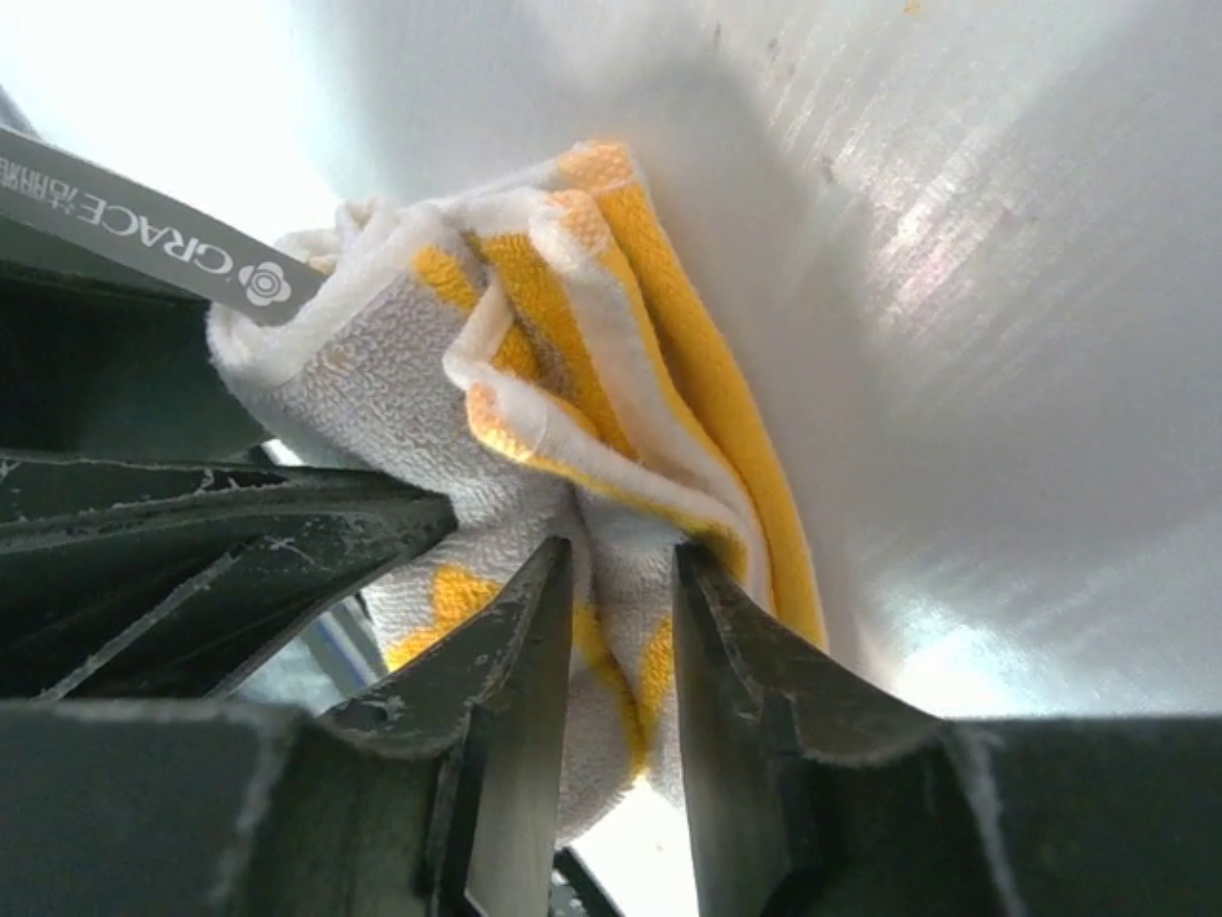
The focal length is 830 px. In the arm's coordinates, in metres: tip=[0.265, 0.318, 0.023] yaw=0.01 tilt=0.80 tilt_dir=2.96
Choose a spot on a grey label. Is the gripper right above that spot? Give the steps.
Grey label: pixel (21, 176)
Going straight down, the gripper lands at: (624, 552)
Offset right in the picture ≈ -0.087 m
Offset up in the picture ≈ 0.059 m
Picture right, in the arm's axes = (cos(yaw), sin(yaw)) = (cos(0.01), sin(0.01)) = (1.000, 0.010)
Picture up, in the arm's axes = (-sin(yaw), cos(yaw)) = (-0.010, 1.000)
Move = offset right × picture right + offset up × picture up = -0.087 × (1.000, 0.010) + 0.059 × (-0.010, 1.000) = (-0.088, 0.058) m
Goal = tip + move = (0.265, 0.318) + (-0.088, 0.058) = (0.177, 0.376) m
Distance to move = √((-0.088)² + 0.058²) = 0.105 m
Lined up (within 0.02 m)? 0.105 ≥ 0.02, so no
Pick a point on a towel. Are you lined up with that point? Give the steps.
Towel: pixel (499, 363)
Going straight down, the gripper lands at: (624, 552)
Offset right in the picture ≈ -0.020 m
Offset up in the picture ≈ 0.036 m
Picture right, in the arm's axes = (cos(yaw), sin(yaw)) = (cos(0.01), sin(0.01)) = (1.000, 0.010)
Picture up, in the arm's axes = (-sin(yaw), cos(yaw)) = (-0.010, 1.000)
Move = offset right × picture right + offset up × picture up = -0.020 × (1.000, 0.010) + 0.036 × (-0.010, 1.000) = (-0.020, 0.036) m
Goal = tip + move = (0.265, 0.318) + (-0.020, 0.036) = (0.245, 0.354) m
Distance to move = √((-0.020)² + 0.036²) = 0.041 m
Lined up (within 0.02 m)? 0.041 ≥ 0.02, so no
